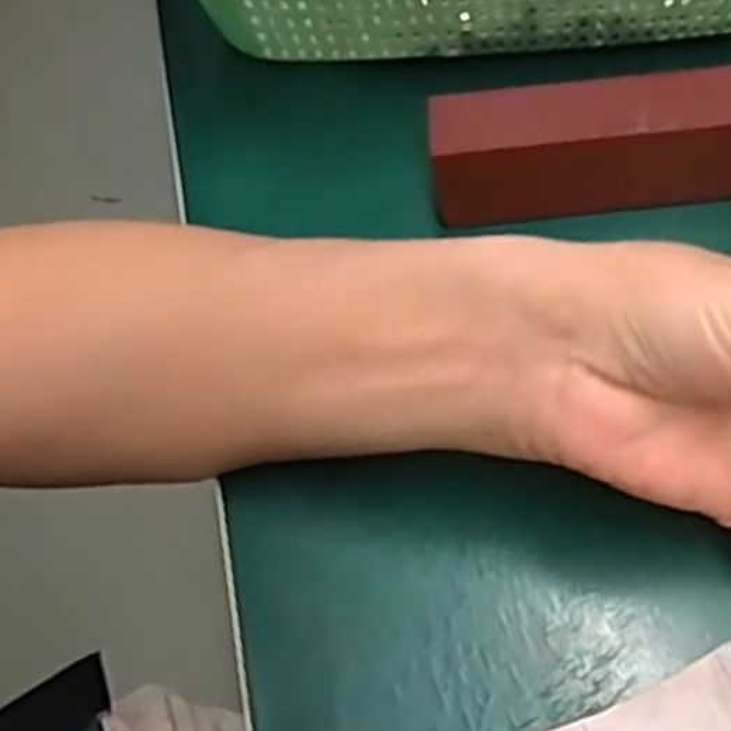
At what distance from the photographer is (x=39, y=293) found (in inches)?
11.27

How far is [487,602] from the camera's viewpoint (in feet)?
0.849

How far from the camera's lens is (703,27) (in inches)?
13.06

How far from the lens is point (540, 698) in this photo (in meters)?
0.245

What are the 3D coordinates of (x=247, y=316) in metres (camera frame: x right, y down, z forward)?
(-0.028, -0.014, 0.261)

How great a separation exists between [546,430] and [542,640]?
0.195 ft

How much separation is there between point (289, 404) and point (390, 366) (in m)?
0.033

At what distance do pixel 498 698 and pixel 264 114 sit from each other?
24.8cm

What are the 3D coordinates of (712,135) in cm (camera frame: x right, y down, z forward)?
(10.7, -7.1, 28.1)

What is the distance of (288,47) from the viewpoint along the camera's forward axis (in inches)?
13.96

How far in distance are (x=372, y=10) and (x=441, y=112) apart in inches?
2.21

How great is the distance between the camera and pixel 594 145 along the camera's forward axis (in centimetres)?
28.7

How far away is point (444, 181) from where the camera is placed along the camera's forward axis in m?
0.298

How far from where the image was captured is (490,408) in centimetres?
23.1

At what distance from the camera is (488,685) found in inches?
9.82

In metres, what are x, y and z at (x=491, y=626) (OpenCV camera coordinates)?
(0.034, 0.064, 0.256)
